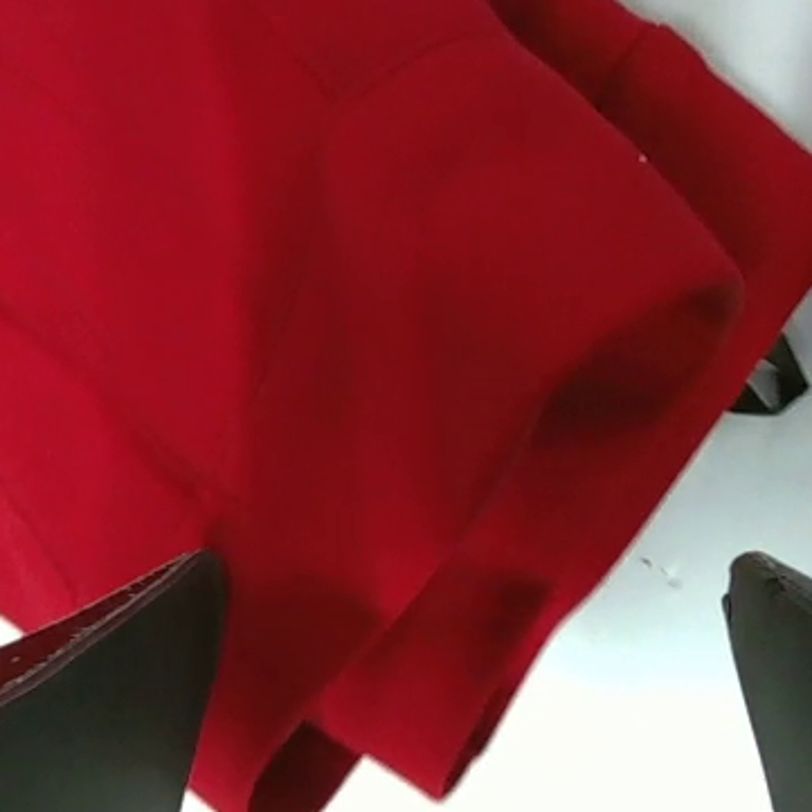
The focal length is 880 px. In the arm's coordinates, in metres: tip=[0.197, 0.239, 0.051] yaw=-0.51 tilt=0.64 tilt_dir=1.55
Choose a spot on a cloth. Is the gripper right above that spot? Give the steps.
Cloth: at (352, 259)
Going straight down, the gripper lands at: (533, 492)
Error right in the image ≈ -0.020 m
Error up in the image ≈ 0.051 m
Image right, in the arm's axes = (cos(yaw), sin(yaw)) = (cos(-0.51), sin(-0.51)) = (0.873, -0.488)
Image up, in the arm's axes = (-sin(yaw), cos(yaw)) = (0.488, 0.873)
Move = error right * image right + error up * image up = -0.020 * (0.873, -0.488) + 0.051 * (0.488, 0.873) = (0.007, 0.054) m
Target = tip + move = (0.197, 0.239) + (0.007, 0.054) = (0.204, 0.293) m
Distance to move = sqrt(0.007^2 + 0.054^2) = 0.054 m
Lined up (within 0.02 m)? 0.054 >= 0.02, so no
